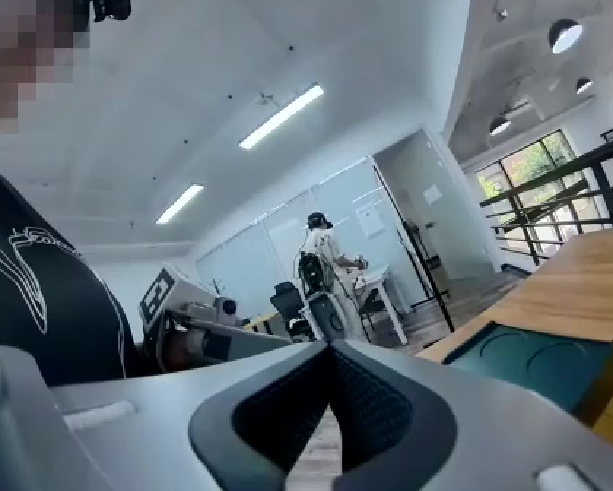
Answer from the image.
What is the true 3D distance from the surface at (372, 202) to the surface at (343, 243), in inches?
29.8 inches
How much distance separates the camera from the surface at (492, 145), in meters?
4.158 meters
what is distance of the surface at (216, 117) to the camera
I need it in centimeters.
292.8 centimeters
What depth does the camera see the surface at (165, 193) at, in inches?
160.3 inches
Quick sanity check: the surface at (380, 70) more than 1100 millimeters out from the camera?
yep
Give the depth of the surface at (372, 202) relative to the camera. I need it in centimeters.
309.4 centimeters
